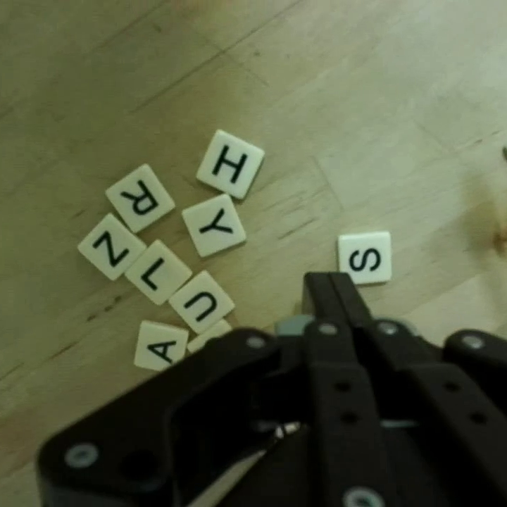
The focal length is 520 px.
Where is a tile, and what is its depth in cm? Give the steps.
Location: (138, 196)
Edges: (125, 177), (155, 220)
Size in the image = sqrt((155 - 125)^2 + (220 - 177)^2) = 52 px
Actual size: about 1.9 cm
Depth = focal length * actual size / size in the image = 520 * 1.9 / 52 = 19.0 cm
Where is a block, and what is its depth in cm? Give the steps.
Location: (232, 160)
Edges: (218, 190), (242, 140)
Size in the image = sqrt((242 - 218)^2 + (190 - 140)^2) = 55 px
Actual size: about 1.9 cm
Depth = focal length * actual size / size in the image = 520 * 1.9 / 55 = 18.0 cm
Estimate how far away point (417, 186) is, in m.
0.18
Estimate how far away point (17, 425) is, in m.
0.22
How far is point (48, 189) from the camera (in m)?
0.19
